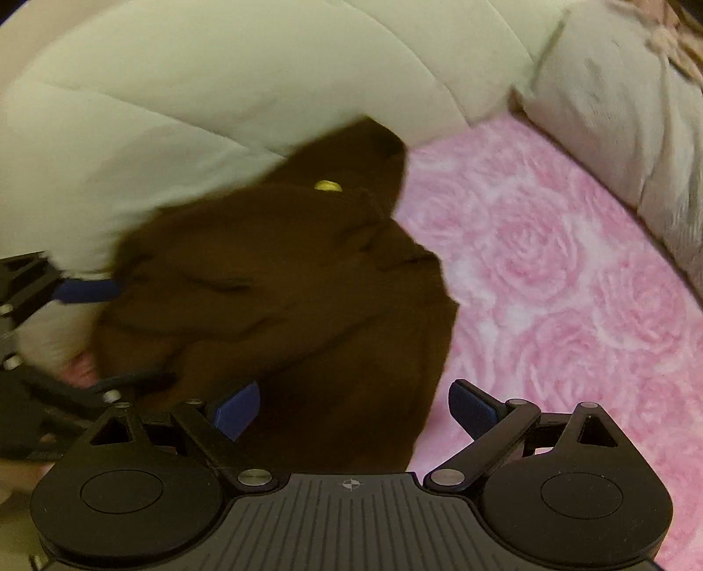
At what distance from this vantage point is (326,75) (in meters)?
0.235

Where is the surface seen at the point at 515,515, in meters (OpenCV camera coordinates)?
(0.028, 0.036, 0.043)

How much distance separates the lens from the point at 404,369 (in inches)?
8.04

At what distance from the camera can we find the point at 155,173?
8.31 inches

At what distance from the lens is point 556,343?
20.7cm

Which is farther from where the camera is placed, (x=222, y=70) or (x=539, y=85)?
(x=539, y=85)

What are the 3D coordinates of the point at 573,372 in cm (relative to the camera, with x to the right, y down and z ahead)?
(15.8, 4.8, 19.4)

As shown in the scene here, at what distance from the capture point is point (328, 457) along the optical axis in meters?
0.186

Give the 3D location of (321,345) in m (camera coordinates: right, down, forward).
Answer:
(-0.022, 0.025, 0.210)

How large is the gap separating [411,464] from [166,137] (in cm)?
29.4

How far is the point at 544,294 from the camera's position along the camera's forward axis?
9.05 inches

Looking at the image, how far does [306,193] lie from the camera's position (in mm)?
240

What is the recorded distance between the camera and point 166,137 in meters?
0.199

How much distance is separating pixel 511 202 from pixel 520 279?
0.098 meters

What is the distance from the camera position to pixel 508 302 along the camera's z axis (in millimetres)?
230

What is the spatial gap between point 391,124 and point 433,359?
25.2cm

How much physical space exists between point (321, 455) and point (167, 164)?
0.247m

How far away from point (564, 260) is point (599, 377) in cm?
10.9

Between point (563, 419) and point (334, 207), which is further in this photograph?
point (334, 207)

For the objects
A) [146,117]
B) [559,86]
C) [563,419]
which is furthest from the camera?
[559,86]

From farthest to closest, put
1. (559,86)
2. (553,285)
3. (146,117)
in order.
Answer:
(559,86), (553,285), (146,117)

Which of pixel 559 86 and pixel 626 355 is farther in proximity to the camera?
pixel 559 86

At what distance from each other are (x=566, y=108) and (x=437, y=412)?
1.246ft
